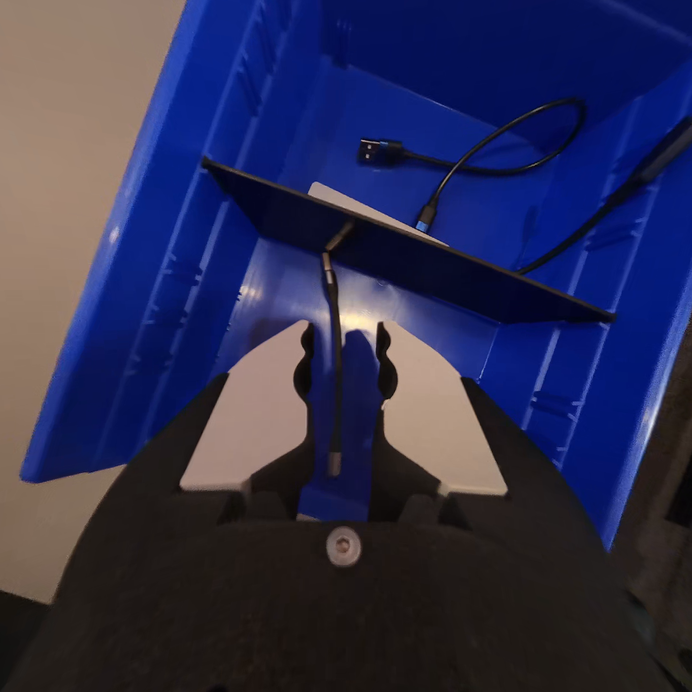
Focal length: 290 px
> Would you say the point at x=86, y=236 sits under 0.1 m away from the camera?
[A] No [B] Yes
A
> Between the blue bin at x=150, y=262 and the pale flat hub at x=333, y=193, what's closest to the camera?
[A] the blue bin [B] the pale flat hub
A
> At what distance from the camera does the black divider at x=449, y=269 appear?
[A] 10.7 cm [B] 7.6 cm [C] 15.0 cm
C
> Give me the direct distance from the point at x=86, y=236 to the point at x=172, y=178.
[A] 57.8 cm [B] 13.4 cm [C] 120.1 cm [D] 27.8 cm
B
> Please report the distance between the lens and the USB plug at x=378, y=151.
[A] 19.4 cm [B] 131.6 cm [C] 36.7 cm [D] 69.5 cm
A
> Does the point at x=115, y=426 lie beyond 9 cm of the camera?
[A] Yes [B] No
A
